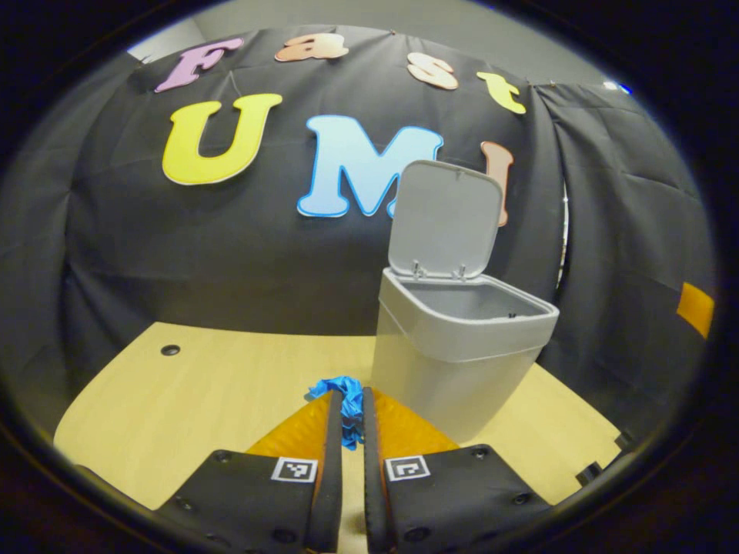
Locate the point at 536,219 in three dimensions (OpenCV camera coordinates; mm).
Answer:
(698, -274, 832)

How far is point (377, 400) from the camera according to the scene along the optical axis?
12.2cm

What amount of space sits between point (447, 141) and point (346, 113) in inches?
13.27

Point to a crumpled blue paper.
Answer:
(353, 403)

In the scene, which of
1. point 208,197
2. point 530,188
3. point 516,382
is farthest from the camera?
point 530,188

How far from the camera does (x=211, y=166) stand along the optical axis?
1.634 ft

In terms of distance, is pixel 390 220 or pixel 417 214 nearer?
pixel 417 214

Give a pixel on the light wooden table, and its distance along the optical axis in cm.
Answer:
(195, 401), 34.9 cm

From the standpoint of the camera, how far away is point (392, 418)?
100 millimetres

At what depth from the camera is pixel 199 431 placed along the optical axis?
27.8cm

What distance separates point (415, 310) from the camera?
257 mm

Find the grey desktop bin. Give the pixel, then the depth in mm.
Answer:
(453,362), 237 mm

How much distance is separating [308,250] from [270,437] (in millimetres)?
608

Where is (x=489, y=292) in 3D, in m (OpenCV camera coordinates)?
(0.236, 0.033, 0.444)

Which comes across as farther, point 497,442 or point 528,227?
point 528,227

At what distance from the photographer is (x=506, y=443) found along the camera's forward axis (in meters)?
0.33

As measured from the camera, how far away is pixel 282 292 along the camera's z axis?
2.183ft

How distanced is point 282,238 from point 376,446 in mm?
623

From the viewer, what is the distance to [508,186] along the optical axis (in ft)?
2.51

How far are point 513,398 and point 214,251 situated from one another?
901 millimetres
